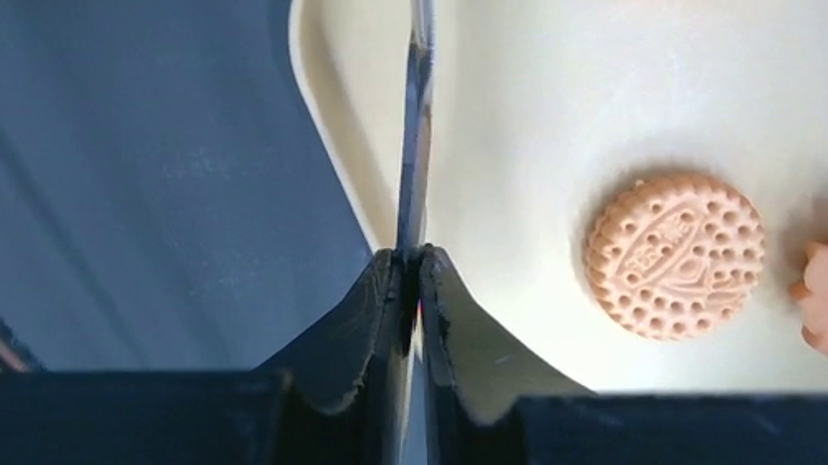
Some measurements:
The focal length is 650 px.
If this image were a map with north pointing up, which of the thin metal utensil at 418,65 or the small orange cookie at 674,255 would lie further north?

the thin metal utensil

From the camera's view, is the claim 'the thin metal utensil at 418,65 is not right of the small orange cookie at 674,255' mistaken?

no

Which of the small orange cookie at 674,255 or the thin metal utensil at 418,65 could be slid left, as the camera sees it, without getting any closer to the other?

the thin metal utensil

